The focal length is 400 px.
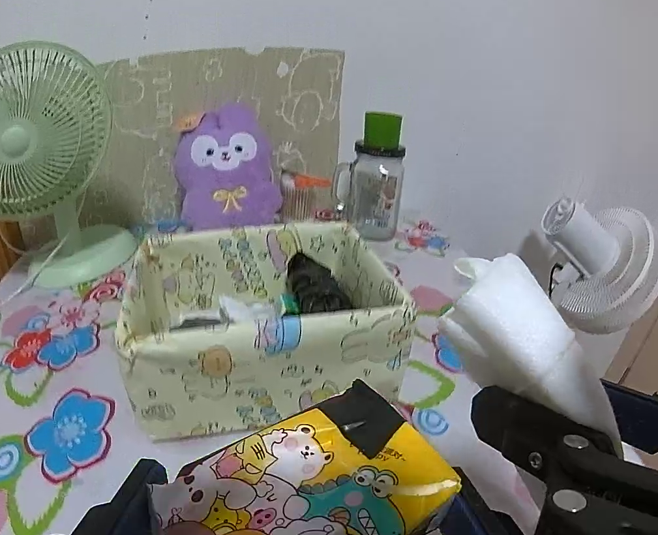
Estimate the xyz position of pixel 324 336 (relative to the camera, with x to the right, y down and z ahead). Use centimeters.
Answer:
(-0.3, 4.2, 24.5)

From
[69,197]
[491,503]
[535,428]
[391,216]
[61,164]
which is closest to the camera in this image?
[535,428]

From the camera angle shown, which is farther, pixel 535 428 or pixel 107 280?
pixel 107 280

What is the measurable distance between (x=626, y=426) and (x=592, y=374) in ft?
0.15

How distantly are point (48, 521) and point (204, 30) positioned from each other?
25.02 inches

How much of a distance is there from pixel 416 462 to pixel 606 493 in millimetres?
50

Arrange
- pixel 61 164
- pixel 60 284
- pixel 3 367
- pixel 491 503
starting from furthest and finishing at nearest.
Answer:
1. pixel 60 284
2. pixel 61 164
3. pixel 3 367
4. pixel 491 503

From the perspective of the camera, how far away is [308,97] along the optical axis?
613mm

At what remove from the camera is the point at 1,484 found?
0.646ft

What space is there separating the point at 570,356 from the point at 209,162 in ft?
1.69

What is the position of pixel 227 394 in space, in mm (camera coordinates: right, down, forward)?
(-66, 82, 246)

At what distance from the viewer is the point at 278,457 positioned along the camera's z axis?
0.10 metres

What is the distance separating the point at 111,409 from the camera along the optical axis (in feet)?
0.93

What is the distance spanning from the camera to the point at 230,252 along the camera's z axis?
36.2cm

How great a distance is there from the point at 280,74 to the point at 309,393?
51.2cm

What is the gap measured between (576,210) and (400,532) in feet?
2.45

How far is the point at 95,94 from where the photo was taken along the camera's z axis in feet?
1.19

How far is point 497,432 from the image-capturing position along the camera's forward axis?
0.10m

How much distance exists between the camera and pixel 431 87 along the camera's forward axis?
64.8cm

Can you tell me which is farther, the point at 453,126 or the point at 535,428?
the point at 453,126

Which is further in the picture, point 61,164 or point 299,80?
point 299,80

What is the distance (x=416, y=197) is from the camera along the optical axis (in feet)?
2.44

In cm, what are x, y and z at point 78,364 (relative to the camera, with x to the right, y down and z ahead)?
(-24.3, 8.3, 32.7)
